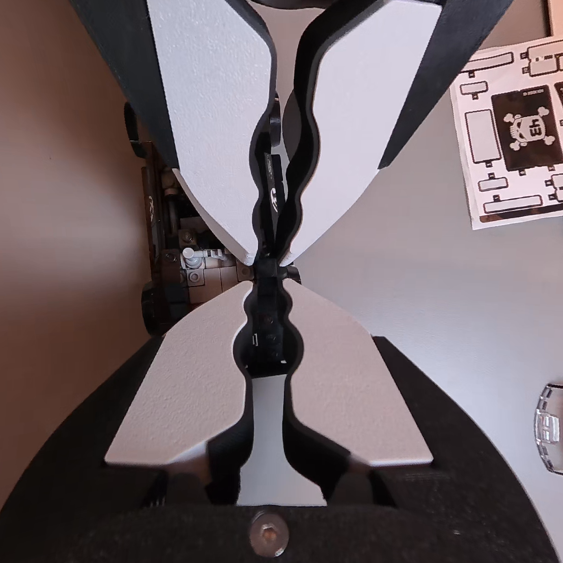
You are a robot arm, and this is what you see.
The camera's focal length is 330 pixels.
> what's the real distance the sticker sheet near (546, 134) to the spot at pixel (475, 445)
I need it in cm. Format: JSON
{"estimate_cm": 21.7}
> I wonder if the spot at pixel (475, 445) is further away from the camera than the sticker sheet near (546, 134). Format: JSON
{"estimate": false}
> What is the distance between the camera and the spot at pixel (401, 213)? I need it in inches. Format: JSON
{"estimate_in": 7.8}
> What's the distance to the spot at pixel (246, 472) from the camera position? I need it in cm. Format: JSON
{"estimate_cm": 16.7}
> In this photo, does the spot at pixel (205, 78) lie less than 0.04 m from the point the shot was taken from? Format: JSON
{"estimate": false}
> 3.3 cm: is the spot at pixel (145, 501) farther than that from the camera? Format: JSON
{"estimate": true}
